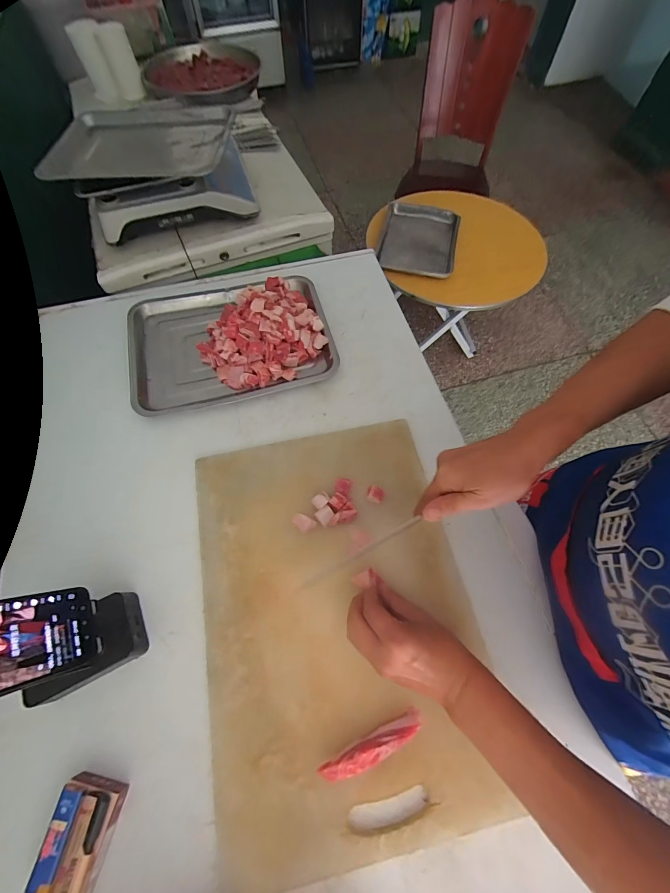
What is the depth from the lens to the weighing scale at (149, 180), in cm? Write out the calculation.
Edge pixels: (34, 175), (232, 133)
Real size across the line of sight: about 44.5 cm
Size in pixels = sqrt((232 - 34)^2 + (175 - 133)^2) = 202 px
Focal length: about 350 px
Depth = focal length * real size / size in pixels = 350 * 44.5 / 202 = 77.1 cm
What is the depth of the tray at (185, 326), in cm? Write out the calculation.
Edge pixels: (128, 363), (329, 326)
Real size across the line of sight: about 35.7 cm
Size in pixels = sqrt((329 - 128)^2 + (363 - 326)^2) = 204 px
Depth = focal length * real size / size in pixels = 350 * 35.7 / 204 = 61.3 cm
